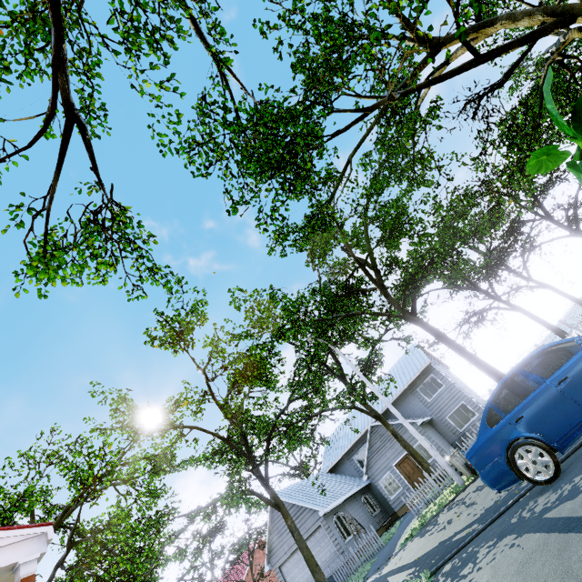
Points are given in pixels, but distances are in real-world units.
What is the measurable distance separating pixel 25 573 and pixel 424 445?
13.5 meters

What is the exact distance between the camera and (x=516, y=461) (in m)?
4.90

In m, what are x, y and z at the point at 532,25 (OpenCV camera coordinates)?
(5.09, -5.61, 6.14)

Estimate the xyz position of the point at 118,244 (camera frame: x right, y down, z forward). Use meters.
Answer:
(-4.07, -1.11, 6.88)

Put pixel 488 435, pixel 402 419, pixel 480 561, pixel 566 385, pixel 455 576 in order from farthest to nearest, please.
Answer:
pixel 402 419
pixel 488 435
pixel 566 385
pixel 455 576
pixel 480 561

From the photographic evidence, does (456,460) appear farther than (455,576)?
Yes

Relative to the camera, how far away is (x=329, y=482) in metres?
25.5

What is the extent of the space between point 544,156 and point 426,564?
883 cm

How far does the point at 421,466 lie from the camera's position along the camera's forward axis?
17562 millimetres

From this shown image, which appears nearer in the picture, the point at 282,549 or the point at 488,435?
the point at 488,435

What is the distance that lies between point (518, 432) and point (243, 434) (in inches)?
637

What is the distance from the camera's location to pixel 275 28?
7141 millimetres

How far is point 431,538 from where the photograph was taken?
8.68m

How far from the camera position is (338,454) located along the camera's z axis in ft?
92.7

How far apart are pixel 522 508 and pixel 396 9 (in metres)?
7.50

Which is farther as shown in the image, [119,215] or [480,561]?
[119,215]

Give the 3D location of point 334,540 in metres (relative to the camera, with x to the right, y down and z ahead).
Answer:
(2.87, 16.59, 19.34)

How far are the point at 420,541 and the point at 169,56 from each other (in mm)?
15018

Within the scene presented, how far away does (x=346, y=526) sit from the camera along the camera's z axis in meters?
20.8

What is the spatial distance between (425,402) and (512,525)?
23.4 metres

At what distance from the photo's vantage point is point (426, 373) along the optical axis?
2588 centimetres

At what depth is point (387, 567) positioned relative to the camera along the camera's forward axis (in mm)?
10617

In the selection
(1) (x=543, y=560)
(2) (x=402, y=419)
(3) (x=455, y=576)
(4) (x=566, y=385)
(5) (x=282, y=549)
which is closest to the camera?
(1) (x=543, y=560)
